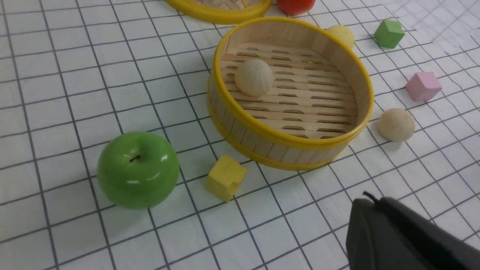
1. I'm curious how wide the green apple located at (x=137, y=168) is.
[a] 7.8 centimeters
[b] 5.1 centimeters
[a] 7.8 centimeters
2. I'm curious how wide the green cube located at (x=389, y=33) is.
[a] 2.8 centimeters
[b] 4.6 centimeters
[b] 4.6 centimeters
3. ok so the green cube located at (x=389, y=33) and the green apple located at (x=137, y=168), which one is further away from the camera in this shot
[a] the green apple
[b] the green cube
[b] the green cube
